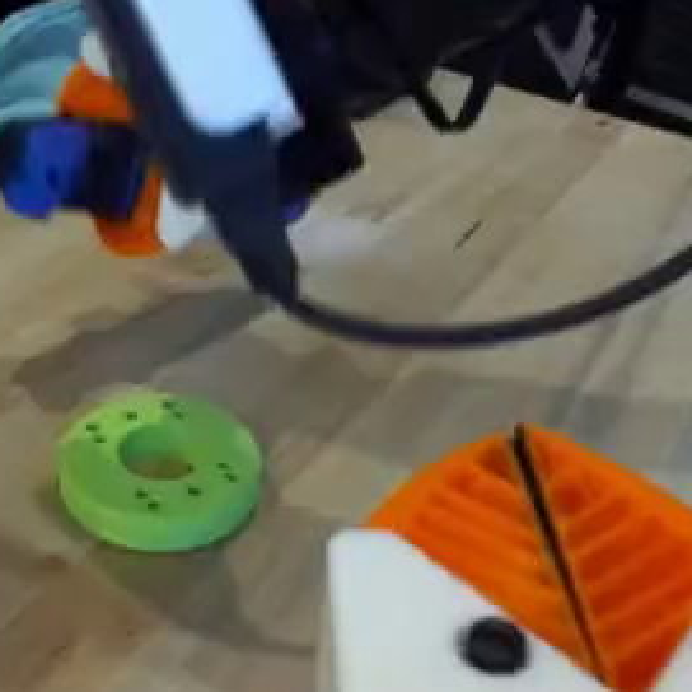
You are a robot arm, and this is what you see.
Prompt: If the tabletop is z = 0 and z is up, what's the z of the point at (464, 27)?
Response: Its height is 20.4 centimeters.

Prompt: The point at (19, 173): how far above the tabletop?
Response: It's 12.7 centimeters up.

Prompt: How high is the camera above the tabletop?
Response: It's 28.4 centimeters up.

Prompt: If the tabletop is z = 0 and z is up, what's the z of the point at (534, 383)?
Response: It's 0.0 centimeters up.

